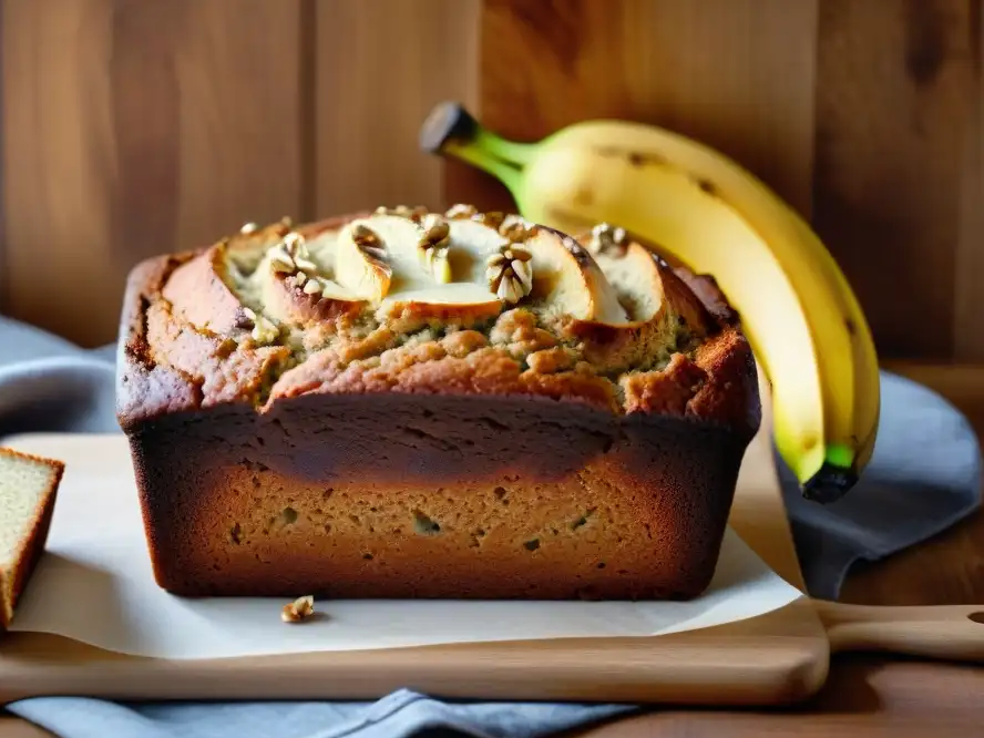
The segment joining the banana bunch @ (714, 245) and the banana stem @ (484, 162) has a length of 9.8 cm.
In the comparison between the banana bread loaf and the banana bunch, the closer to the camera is the banana bread loaf.
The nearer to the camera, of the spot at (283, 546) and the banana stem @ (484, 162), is the spot at (283, 546).
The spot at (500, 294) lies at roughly 61.7 cm from the camera.
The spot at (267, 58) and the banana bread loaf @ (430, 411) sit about 24.1 cm from each other.
